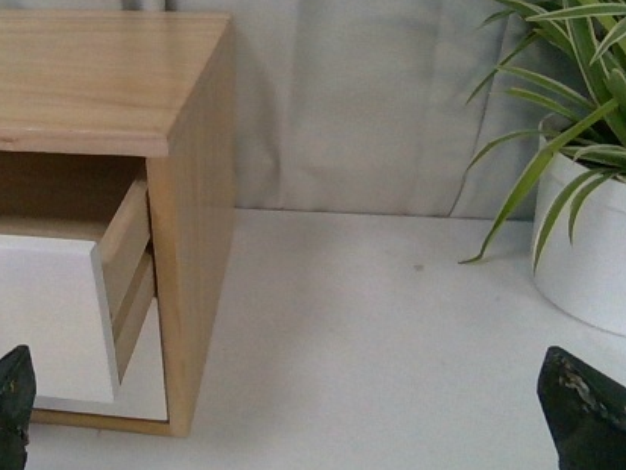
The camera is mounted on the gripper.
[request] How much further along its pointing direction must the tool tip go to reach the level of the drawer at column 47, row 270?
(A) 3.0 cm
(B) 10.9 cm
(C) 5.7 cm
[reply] B
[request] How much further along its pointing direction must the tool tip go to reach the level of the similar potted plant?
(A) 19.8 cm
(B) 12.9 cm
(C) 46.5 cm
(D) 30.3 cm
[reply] D
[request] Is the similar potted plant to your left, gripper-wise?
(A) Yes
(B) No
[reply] B
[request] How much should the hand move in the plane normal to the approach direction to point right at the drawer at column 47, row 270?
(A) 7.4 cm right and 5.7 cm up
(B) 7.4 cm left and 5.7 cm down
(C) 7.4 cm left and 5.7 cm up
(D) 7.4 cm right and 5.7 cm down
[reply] B
